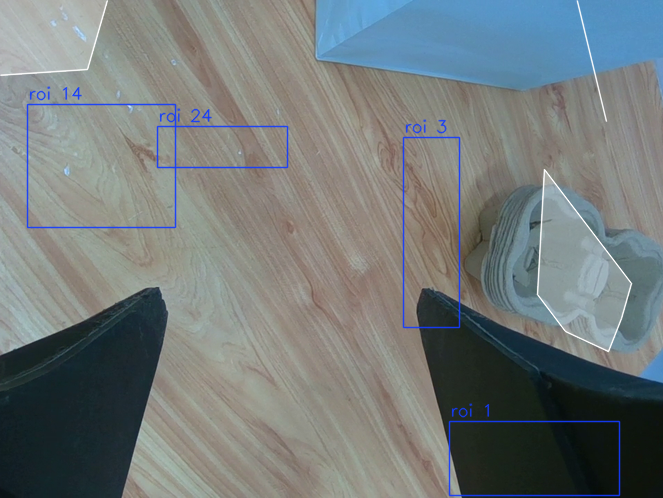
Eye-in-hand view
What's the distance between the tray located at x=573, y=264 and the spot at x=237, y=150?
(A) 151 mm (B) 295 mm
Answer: B
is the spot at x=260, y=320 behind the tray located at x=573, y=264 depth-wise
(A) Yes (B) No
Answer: B
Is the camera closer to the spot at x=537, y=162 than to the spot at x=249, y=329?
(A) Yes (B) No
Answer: B
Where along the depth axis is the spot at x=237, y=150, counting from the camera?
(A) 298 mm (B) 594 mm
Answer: A
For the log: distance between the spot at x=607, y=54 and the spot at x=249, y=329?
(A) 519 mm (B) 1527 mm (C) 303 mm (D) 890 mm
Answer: C
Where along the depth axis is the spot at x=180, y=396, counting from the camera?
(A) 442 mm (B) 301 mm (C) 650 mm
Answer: B
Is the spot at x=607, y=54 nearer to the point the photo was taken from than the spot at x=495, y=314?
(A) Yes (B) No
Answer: A
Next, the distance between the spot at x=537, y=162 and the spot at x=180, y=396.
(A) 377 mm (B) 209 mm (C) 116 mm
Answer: A
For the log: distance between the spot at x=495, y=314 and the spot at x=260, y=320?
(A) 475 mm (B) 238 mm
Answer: B
